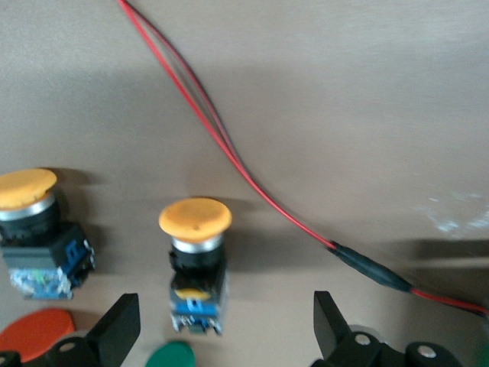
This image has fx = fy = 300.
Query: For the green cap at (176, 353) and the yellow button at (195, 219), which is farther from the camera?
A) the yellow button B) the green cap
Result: B
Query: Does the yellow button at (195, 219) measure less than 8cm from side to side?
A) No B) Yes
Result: B
